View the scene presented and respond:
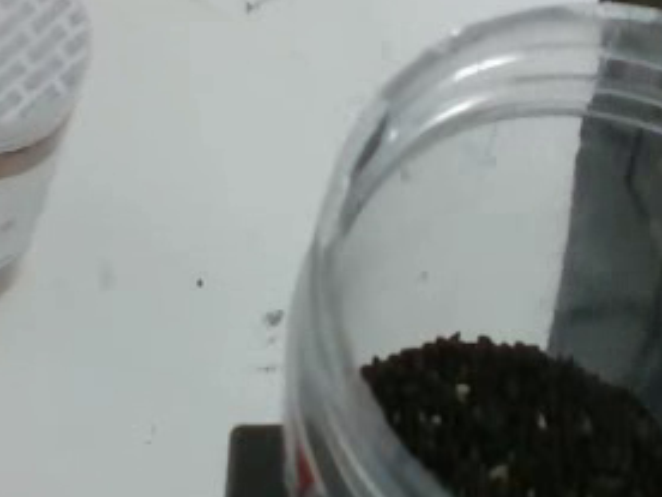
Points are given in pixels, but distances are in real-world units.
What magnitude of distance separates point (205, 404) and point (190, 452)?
19mm

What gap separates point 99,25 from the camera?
55.8 centimetres

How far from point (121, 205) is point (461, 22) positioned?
0.184m

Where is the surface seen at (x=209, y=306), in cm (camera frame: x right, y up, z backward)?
(-4.3, -2.0, -51.3)

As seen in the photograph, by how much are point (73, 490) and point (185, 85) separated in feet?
0.568

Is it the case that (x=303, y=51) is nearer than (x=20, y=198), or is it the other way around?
(x=20, y=198)

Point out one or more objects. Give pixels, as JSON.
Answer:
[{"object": "clear jar", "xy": [629, 354]}]

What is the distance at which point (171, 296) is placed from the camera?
0.510 m

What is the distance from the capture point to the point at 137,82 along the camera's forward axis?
21.70 inches

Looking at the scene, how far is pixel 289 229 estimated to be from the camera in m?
0.541

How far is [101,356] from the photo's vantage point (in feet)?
1.605

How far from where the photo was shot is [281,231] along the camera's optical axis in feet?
1.771

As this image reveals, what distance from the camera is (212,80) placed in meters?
0.564

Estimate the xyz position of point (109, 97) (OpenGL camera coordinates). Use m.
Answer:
(-0.083, 0.057, -0.543)

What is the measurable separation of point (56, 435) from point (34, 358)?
0.028 meters

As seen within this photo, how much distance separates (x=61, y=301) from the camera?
0.494 meters
